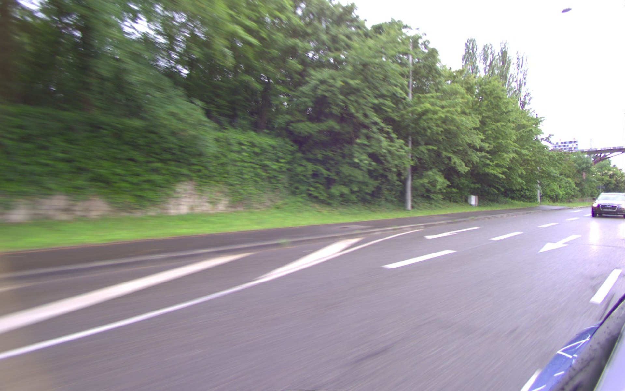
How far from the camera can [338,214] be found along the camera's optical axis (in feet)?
57.1

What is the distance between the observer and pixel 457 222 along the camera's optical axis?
16.1 metres

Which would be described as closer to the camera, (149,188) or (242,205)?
(149,188)

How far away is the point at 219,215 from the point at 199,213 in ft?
3.64

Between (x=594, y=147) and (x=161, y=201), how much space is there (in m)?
62.4

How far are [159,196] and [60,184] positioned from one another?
3411 mm

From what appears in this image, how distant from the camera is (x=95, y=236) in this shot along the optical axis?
885cm

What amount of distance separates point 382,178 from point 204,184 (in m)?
11.6

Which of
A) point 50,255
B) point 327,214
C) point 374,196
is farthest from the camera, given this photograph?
point 374,196

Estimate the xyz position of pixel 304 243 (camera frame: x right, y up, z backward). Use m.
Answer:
(-0.11, -1.43, -9.34)

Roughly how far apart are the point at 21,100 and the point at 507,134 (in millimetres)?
32236

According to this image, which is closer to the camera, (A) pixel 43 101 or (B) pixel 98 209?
(B) pixel 98 209

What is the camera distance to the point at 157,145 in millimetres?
13503

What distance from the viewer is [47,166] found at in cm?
1127

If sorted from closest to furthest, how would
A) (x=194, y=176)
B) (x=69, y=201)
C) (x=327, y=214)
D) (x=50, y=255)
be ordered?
(x=50, y=255) → (x=69, y=201) → (x=194, y=176) → (x=327, y=214)

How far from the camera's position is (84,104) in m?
13.0

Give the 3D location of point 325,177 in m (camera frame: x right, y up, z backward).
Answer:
(1.05, 0.89, -20.14)

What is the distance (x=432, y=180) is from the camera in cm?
2706

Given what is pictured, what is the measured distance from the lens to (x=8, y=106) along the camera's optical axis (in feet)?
38.9

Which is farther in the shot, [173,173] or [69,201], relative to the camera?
[173,173]

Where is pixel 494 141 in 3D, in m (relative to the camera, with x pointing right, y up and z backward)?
(15.54, 4.07, -26.97)

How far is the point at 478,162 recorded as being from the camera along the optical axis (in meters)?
27.2

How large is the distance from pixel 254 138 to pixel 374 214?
772 cm
